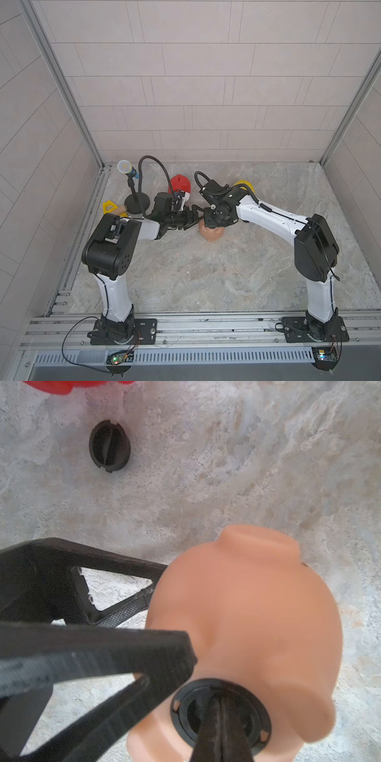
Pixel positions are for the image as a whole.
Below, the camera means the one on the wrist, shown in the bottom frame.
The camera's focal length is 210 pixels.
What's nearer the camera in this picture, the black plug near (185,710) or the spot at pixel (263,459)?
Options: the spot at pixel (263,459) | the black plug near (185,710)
the black plug near (185,710)

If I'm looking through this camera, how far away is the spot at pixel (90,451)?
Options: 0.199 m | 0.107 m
0.199 m

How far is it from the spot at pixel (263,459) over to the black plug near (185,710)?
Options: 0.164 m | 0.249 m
0.164 m

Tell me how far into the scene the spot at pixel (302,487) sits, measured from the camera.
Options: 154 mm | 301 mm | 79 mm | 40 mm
154 mm

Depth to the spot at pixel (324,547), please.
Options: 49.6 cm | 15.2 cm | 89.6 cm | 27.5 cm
15.2 cm

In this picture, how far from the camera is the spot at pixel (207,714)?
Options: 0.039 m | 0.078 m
0.078 m

